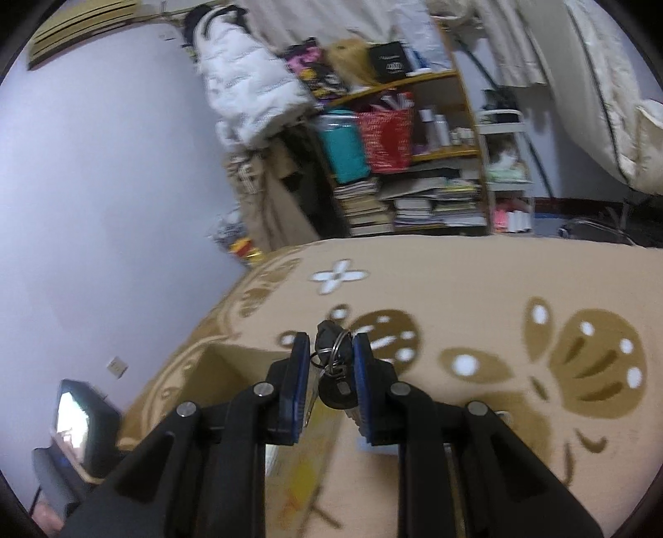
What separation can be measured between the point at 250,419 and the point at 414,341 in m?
0.283

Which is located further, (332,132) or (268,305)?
(332,132)

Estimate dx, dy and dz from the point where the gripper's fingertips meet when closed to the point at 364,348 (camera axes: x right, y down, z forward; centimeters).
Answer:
(1.3, -0.6, -2.8)

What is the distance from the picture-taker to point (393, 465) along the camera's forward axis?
0.656ft

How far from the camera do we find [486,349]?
0.255m

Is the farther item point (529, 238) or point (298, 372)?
point (529, 238)

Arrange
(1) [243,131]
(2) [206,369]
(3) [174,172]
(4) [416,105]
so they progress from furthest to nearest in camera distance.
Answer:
(3) [174,172]
(4) [416,105]
(1) [243,131]
(2) [206,369]

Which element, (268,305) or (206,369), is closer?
(206,369)

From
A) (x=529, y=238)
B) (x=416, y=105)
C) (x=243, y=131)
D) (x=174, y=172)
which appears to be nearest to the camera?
(x=529, y=238)

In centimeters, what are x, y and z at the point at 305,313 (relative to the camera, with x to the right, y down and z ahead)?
(-4.1, 6.6, 43.0)

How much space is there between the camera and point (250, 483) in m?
0.041

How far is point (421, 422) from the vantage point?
59 millimetres

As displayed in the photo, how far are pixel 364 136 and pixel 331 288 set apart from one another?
0.711 m

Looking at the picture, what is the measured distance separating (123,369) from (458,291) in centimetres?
140.6

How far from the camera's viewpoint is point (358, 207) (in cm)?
117.3

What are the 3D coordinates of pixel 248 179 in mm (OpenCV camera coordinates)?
(-378, -442, 1089)

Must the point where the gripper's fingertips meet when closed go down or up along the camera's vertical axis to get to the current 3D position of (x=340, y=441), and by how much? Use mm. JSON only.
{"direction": "down", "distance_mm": 151}

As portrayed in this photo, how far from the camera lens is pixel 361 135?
2.930 feet

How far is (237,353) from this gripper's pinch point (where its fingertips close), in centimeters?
18.1

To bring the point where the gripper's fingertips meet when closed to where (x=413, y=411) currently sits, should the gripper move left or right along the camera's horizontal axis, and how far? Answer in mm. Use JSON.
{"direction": "right", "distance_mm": 23}

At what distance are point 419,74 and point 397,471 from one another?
3.603 feet

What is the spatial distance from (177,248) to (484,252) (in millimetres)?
1298

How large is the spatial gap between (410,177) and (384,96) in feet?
1.350

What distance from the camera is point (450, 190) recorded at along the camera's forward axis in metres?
0.965

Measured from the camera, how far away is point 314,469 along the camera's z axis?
20.3cm

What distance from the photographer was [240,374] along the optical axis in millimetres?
311

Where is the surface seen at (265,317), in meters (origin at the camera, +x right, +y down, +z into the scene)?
(-0.120, 0.081, 0.468)
